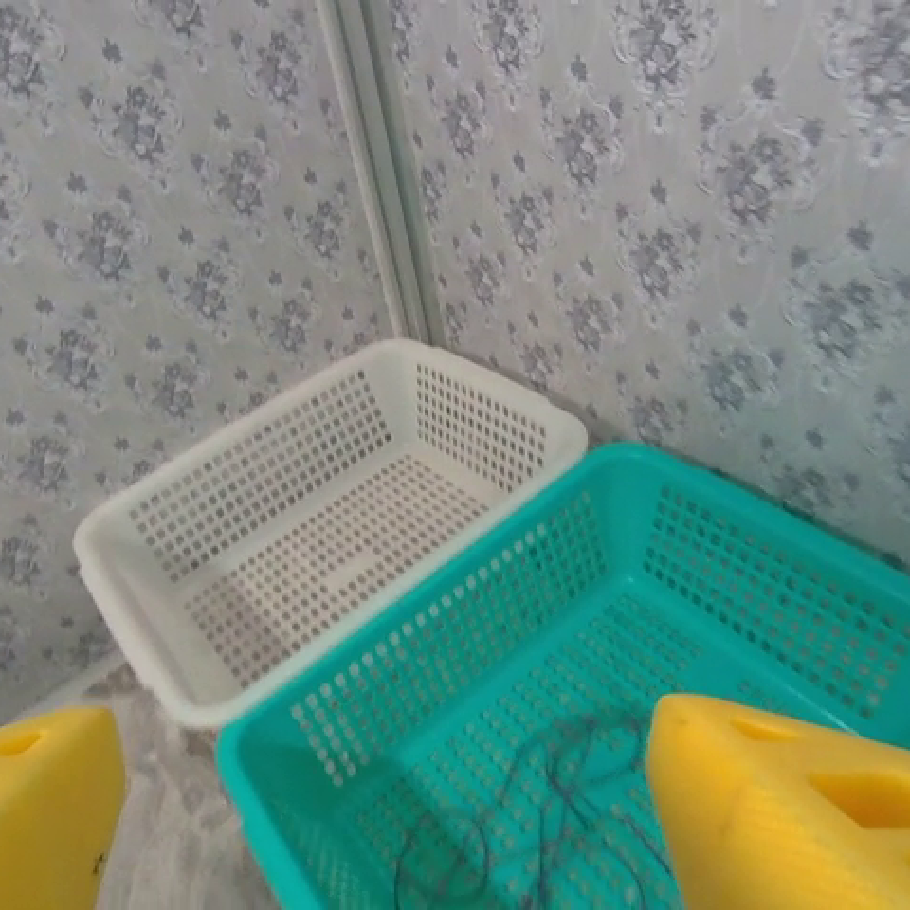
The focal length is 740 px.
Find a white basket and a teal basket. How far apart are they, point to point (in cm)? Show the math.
White basket: at (270, 539), depth ~ 67.7 cm
Teal basket: at (387, 785), depth ~ 48.0 cm
Difference in the image plane ~ 17.3 cm
Depth difference = 67.7 - 48.0 = 19.7 cm
Total distance = sqrt(difference in the image plane**2 + depth difference**2) = sqrt(17.3**2 + 19.7**2) = 26.2 cm
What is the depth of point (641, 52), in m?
0.40
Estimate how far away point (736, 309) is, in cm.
43.5
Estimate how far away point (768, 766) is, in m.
0.07
